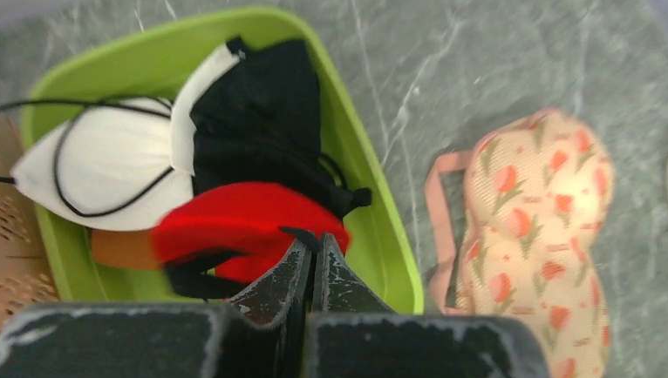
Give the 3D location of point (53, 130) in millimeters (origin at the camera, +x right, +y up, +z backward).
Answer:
(-247, 52, -329)

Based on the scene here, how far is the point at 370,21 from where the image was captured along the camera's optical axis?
45.6cm

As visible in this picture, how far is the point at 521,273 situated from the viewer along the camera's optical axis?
36.0 centimetres

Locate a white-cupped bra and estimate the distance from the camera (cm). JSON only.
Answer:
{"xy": [97, 172], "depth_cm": 32.0}

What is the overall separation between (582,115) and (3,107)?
60.2 centimetres

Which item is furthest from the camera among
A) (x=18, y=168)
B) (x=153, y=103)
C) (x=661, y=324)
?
(x=661, y=324)

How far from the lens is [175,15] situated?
0.438 m

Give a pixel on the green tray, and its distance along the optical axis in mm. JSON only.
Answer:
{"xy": [385, 237], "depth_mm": 357}

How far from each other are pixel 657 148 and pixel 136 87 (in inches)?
23.61

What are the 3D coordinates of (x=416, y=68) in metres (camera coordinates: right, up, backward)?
(0.098, 0.144, -0.449)

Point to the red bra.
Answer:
(241, 221)

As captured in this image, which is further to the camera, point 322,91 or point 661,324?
point 661,324

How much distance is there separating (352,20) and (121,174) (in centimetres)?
30.9

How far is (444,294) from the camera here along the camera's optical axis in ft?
1.211

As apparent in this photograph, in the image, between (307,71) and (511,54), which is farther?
(511,54)

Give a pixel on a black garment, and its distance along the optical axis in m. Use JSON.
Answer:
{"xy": [258, 124], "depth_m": 0.338}

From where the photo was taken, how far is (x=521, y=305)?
352 millimetres

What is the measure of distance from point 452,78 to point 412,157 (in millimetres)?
112

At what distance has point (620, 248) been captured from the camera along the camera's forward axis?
42.7 centimetres

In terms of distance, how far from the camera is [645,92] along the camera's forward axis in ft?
1.541

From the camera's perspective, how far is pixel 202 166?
33.9 centimetres
